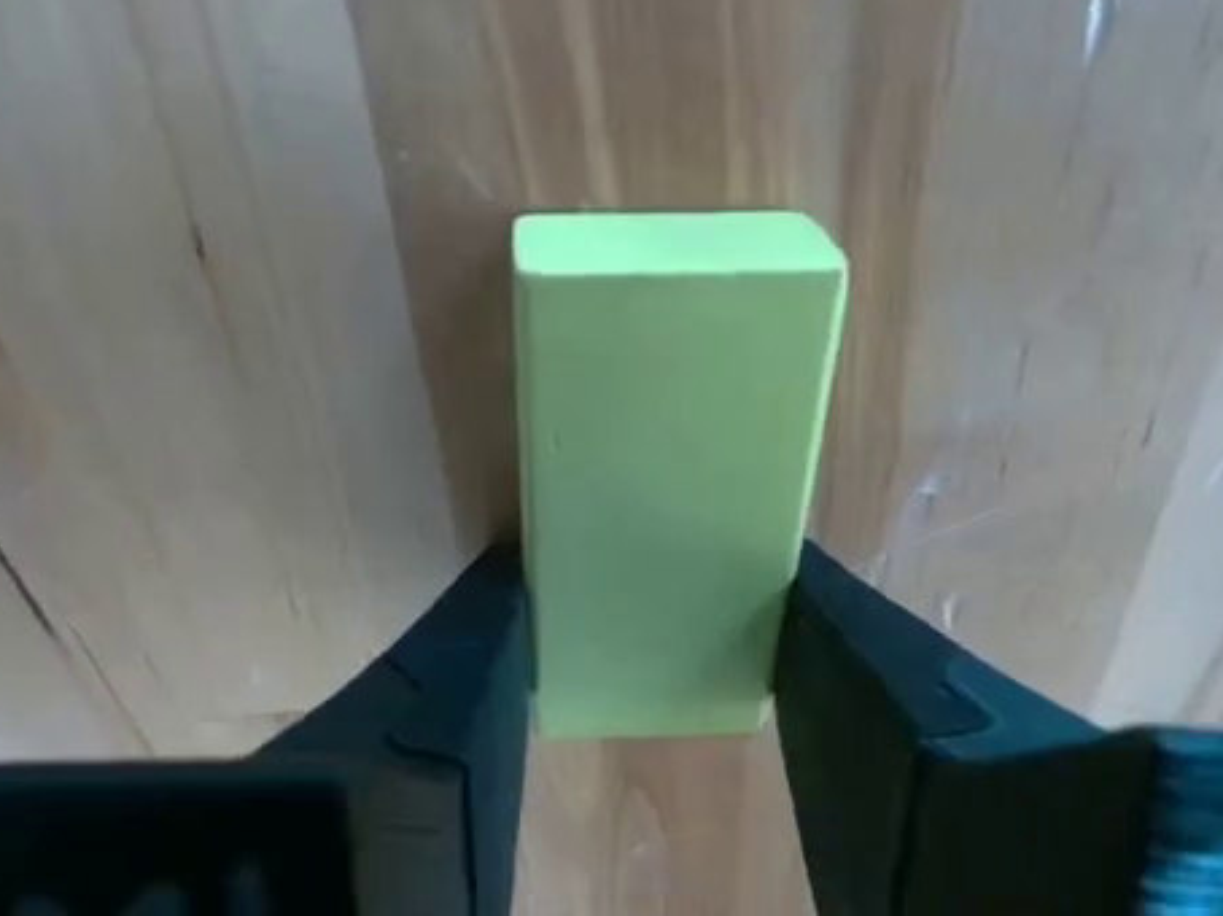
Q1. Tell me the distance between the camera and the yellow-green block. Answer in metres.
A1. Approx. 0.076m.

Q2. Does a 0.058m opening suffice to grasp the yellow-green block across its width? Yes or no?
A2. Yes.

